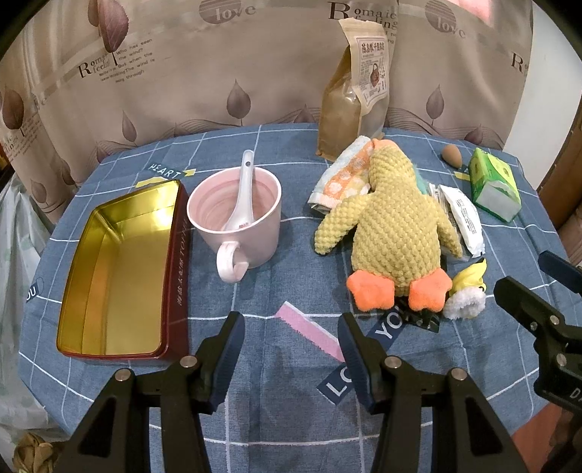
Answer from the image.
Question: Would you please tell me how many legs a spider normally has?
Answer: A spider normally has eight legs.

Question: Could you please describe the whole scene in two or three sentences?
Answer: Black robotic grippers reach over a table covered with a blue checked cloth. On it are an open container with a gold interior, a large pink mug with a white utensil in it, a yellow plush toy with orange feet, and several bags and packets. A beige curtain printed with leaf shapes and lettering hangs behind the table.

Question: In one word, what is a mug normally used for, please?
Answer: Drinking

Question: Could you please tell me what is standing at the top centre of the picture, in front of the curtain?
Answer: It is a brown paper bag with a pale printed label.

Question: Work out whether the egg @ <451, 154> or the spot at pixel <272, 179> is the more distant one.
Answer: the egg @ <451, 154>

